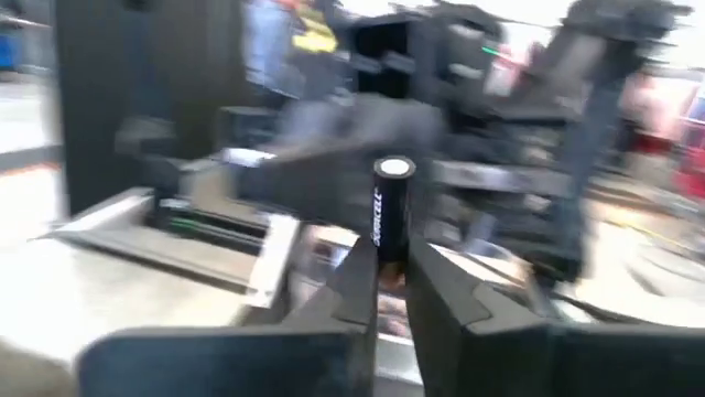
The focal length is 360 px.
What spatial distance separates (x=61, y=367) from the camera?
1.142ft

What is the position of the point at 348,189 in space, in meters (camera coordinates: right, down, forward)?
(-0.001, -0.005, 0.156)

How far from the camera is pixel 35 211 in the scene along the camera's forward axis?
2.006m

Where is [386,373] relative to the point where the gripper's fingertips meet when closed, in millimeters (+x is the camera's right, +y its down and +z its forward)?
(27, 164, 268)

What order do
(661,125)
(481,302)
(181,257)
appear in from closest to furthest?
1. (481,302)
2. (181,257)
3. (661,125)

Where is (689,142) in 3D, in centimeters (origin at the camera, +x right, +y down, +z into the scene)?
(361.3, -61.0, 380.6)

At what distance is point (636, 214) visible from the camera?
3.838 meters

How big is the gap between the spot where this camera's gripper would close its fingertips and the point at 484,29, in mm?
185

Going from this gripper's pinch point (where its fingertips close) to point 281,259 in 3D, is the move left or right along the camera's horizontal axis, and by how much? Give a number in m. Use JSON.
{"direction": "left", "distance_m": 0.105}

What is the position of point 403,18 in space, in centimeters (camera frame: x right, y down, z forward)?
(2.7, -9.4, 18.6)

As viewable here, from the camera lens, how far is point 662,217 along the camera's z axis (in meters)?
3.821

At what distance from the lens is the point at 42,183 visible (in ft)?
7.614

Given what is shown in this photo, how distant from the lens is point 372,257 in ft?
0.293

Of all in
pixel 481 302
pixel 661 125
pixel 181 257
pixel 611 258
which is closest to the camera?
pixel 481 302

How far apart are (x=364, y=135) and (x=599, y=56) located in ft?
0.902

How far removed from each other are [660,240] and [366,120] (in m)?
4.284

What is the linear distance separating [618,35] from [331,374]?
39.2cm

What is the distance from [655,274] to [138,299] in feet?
11.556

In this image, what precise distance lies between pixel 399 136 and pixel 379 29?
0.220ft

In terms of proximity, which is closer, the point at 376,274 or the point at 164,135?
the point at 376,274

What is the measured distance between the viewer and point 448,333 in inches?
2.65

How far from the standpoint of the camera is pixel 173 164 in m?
0.566

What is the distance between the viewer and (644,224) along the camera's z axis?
359.7 cm

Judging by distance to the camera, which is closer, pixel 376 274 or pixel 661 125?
pixel 376 274

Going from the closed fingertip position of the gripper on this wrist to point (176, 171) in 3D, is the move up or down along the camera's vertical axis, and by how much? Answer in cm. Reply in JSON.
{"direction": "up", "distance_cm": 6.4}
